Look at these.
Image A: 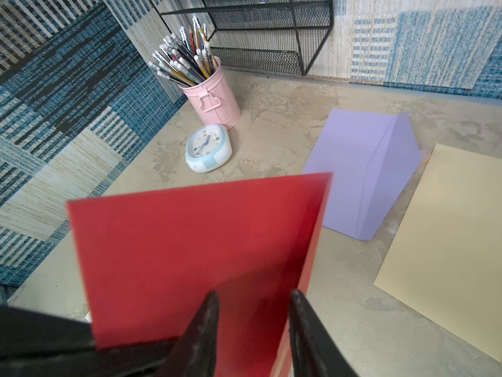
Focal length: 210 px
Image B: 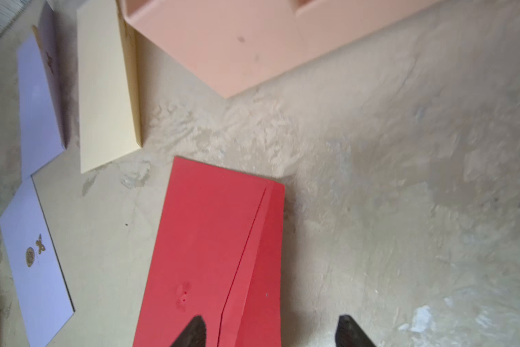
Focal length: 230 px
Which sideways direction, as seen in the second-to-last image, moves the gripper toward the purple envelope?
Right
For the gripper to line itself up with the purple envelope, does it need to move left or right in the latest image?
Left
